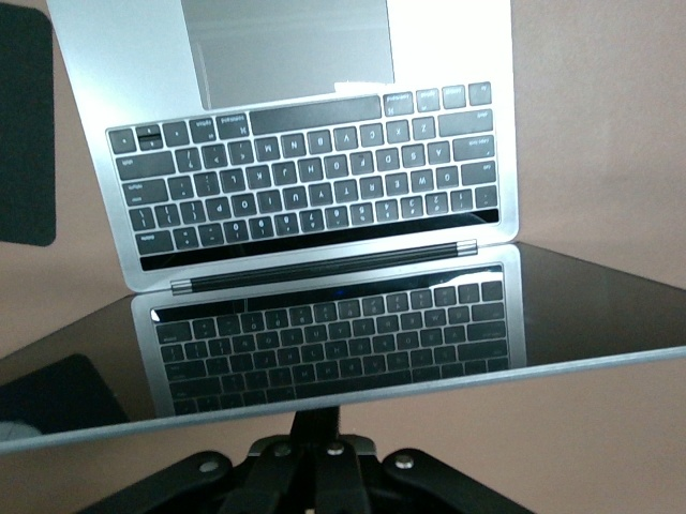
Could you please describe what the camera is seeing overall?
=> An open laptop is seen from above, with its keyboard upside down in the view and reflected in its glossy, dark screen. It rests on a plain tan surface, with part of a dark, rounded-corner object at the left edge. Black gripper parts with metal screws are visible at the bottom.
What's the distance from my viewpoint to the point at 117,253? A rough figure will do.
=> 12 in
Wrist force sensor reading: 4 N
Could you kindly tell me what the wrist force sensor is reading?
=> The wrist force sensor is reading 4 N.
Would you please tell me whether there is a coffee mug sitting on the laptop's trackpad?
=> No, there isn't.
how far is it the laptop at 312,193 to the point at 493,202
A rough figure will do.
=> 5 in
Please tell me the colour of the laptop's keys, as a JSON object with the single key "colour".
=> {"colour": "black"}
